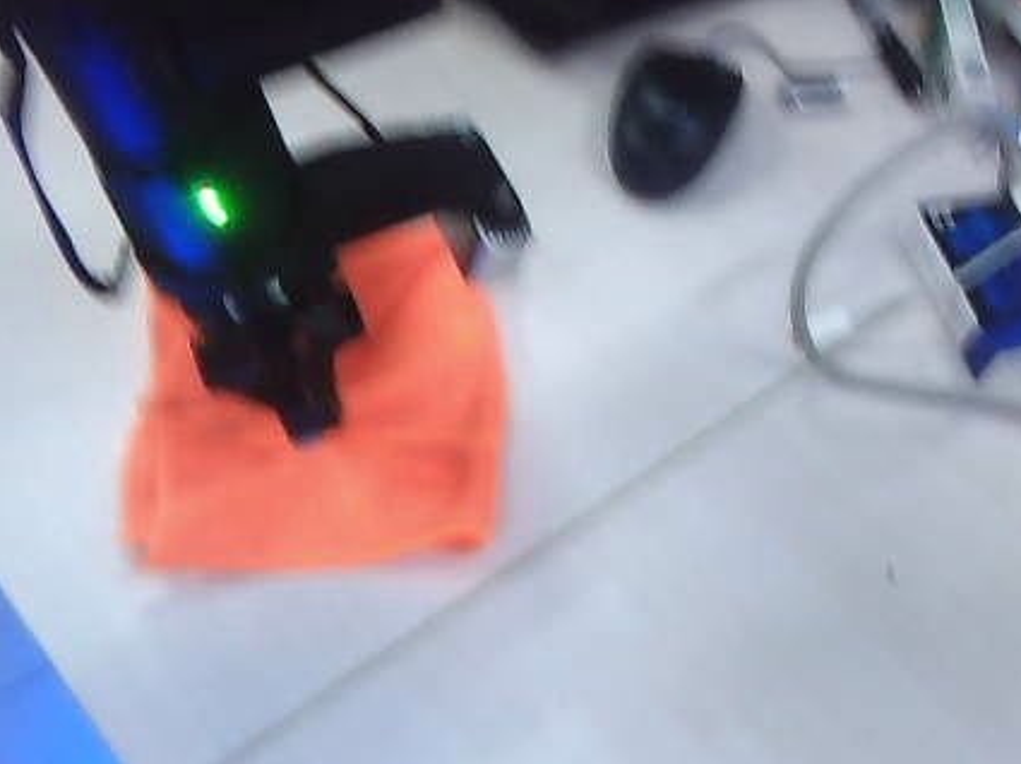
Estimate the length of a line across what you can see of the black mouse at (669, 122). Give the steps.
Physical size ≈ 5.7 cm
Opposite edges: (619, 97), (717, 146)
Size in pixels = √((717 − 619)² + (146 − 97)²) = 110 px
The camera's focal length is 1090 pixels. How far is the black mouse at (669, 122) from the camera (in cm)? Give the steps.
Distance = focal length × physical size / size in pixels = 1090 × 5.7 / 110 = 56.5 cm
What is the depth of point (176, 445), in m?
0.444
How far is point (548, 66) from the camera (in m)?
0.598
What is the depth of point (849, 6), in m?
0.655
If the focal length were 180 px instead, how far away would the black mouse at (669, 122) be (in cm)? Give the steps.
Distance = focal length × physical size / size in pixels = 180 × 5.7 / 110 = 9.3 cm
